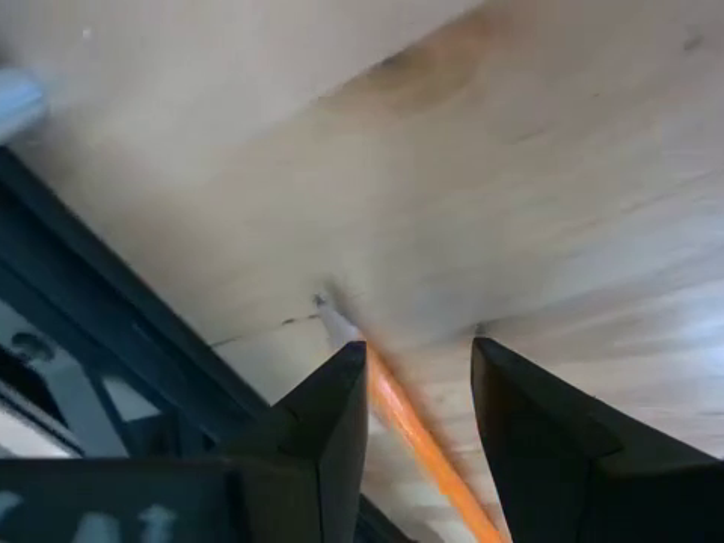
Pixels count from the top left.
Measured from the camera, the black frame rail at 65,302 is one hundred eighteen millimetres away.
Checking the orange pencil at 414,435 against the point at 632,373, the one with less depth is the point at 632,373.
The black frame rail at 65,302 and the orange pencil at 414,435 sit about ninety-five millimetres from each other.
